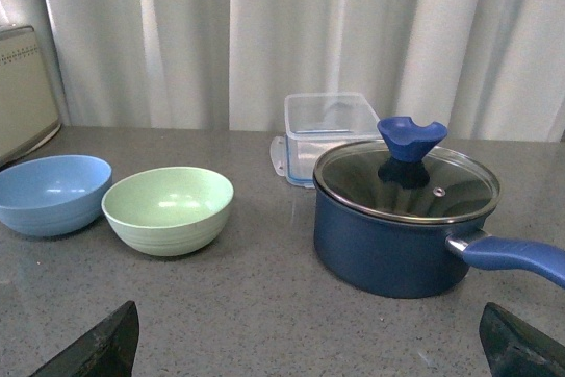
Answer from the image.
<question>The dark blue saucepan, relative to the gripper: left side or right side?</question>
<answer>Right</answer>
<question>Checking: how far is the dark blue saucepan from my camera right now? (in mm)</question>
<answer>348 millimeters</answer>
